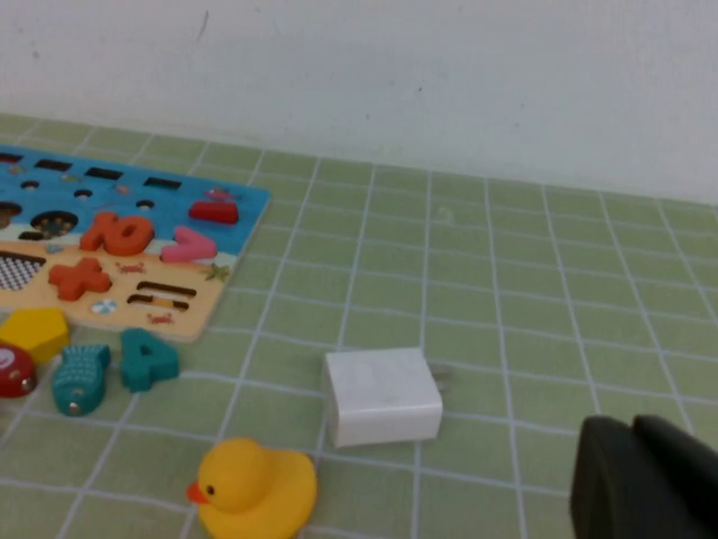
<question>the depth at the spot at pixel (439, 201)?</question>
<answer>It's 58.6cm away.</answer>
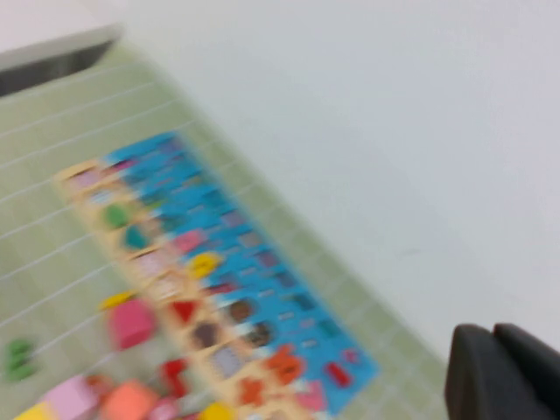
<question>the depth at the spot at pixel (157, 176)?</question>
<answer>It's 72.5cm away.</answer>
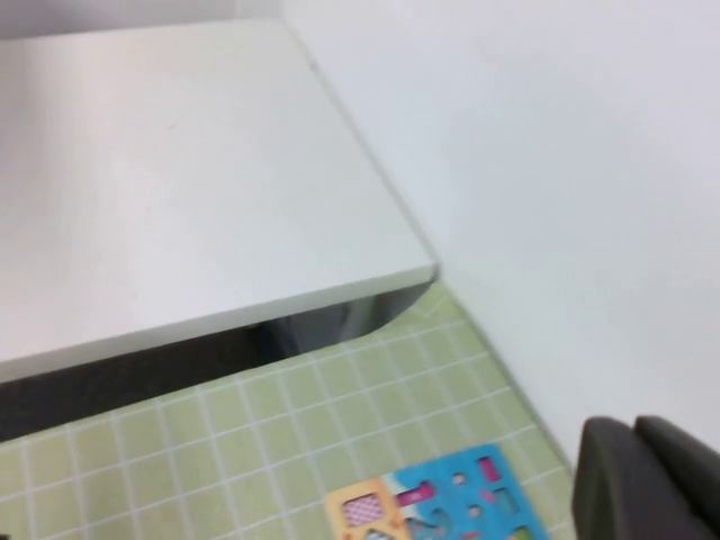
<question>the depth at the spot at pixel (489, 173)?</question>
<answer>It's 63.8cm away.</answer>
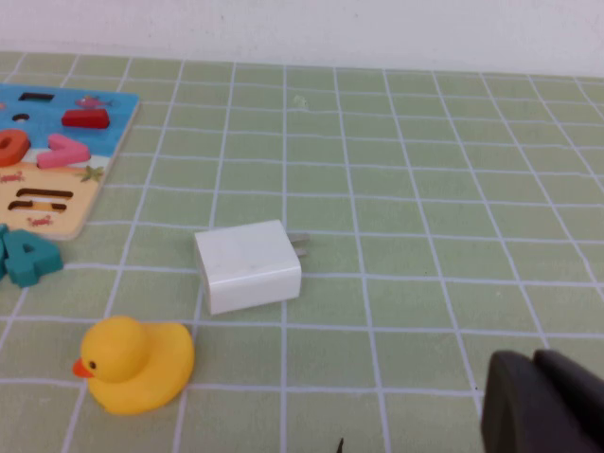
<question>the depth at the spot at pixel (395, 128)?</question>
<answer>It's 52.4cm away.</answer>
